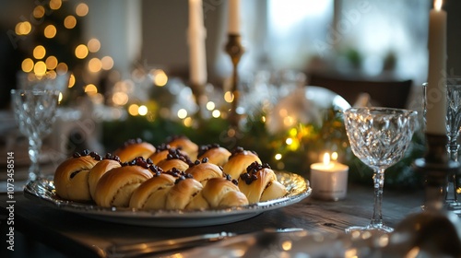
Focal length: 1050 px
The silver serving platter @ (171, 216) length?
0.36 m.
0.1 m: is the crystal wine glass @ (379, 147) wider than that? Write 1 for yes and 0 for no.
0
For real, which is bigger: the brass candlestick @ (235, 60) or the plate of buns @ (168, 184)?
The plate of buns.
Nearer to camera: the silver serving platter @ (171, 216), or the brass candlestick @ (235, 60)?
The silver serving platter.
